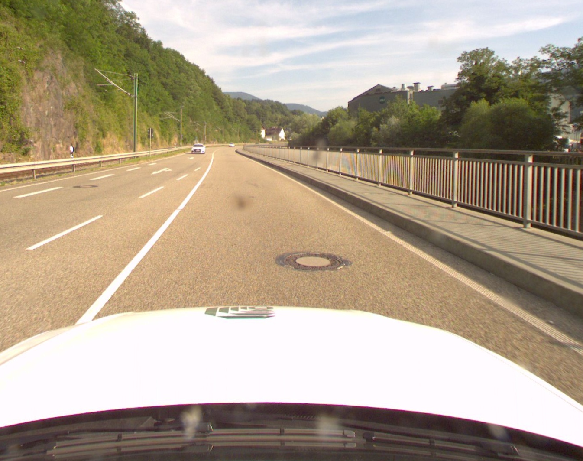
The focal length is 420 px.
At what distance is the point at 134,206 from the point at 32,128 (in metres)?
26.0

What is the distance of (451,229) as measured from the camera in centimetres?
655

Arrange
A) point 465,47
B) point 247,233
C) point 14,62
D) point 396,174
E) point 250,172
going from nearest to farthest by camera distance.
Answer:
point 247,233 → point 396,174 → point 250,172 → point 14,62 → point 465,47

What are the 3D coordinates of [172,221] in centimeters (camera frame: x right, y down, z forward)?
(-228, -16, 783)

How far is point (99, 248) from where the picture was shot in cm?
580

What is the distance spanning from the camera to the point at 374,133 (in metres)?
69.6

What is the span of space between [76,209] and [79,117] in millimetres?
33927

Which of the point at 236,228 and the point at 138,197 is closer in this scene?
the point at 236,228

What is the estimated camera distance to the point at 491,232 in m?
6.38

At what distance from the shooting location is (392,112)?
68655 millimetres

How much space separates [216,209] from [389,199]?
149 inches

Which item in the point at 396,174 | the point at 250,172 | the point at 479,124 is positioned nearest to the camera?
the point at 396,174

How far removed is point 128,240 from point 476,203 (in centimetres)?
627

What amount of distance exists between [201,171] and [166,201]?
1006cm

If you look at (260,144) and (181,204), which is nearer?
(181,204)

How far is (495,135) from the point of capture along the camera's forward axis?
140ft

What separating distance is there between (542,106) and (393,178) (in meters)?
43.1

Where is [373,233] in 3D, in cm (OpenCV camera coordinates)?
(126, 1, 711)

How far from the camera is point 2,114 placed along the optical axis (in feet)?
79.3

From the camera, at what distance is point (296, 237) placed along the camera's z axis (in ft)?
22.2

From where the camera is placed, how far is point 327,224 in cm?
778

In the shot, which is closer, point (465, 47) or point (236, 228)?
point (236, 228)

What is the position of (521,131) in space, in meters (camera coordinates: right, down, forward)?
(21.70, -9.59, 42.69)
